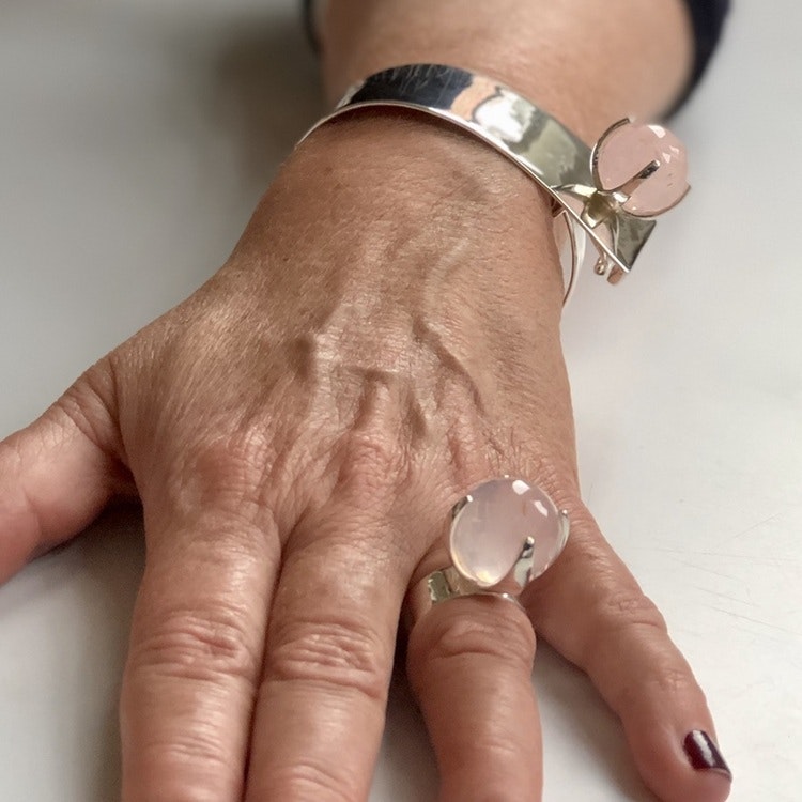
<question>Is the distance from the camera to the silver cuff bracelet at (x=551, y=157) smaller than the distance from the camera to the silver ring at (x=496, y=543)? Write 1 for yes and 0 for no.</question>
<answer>0</answer>
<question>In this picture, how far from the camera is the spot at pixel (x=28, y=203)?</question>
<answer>about 33.4 centimeters</answer>
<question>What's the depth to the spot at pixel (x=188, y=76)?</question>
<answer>about 39.8 centimeters</answer>
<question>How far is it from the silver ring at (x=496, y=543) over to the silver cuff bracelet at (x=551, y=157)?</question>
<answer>about 10.3 centimeters</answer>
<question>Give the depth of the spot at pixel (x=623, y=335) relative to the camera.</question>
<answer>about 30.8 centimeters</answer>
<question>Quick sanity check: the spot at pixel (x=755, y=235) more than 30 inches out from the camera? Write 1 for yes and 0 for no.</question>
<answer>0</answer>
